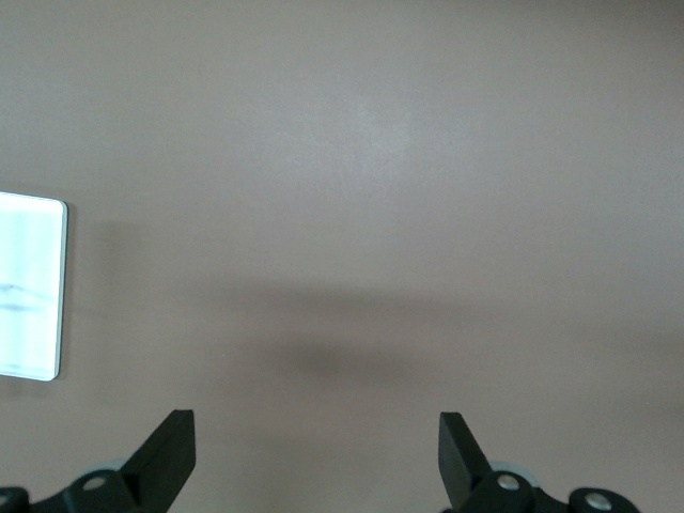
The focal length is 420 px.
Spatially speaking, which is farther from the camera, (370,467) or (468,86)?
(370,467)

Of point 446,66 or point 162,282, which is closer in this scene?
point 446,66

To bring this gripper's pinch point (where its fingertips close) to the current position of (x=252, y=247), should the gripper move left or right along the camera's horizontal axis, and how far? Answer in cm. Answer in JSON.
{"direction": "left", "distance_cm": 10.6}

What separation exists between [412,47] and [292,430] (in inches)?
19.94

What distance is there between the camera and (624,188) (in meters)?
0.498

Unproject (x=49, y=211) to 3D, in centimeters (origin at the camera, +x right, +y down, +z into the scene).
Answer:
(-37.7, -6.4, 52.3)

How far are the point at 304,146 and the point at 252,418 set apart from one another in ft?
1.188

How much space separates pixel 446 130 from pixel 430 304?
213mm

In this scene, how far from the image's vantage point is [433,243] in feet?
1.688

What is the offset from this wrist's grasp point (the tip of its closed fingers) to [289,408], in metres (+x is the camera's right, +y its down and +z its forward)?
(-0.065, 0.135, 0.387)

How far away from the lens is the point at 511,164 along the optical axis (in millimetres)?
498

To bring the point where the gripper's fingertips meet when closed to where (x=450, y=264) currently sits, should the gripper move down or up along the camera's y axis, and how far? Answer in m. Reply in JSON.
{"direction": "up", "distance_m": 0.058}

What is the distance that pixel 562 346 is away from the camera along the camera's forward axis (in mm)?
527

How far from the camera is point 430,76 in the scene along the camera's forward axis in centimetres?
48.8

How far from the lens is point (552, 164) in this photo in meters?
0.496

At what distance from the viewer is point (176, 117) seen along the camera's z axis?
1.655 ft

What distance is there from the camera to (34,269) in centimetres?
53.5

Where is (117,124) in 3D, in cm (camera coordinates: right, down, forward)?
(-28.2, -16.9, 50.8)

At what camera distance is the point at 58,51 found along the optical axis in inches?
19.64

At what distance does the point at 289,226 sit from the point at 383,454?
0.330 meters

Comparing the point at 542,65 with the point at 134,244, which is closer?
the point at 542,65

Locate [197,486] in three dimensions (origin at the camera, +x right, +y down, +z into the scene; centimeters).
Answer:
(-20.7, 31.5, 57.3)

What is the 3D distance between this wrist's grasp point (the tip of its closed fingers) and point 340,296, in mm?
364

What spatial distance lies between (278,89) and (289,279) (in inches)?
9.14

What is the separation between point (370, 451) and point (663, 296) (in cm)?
42.4
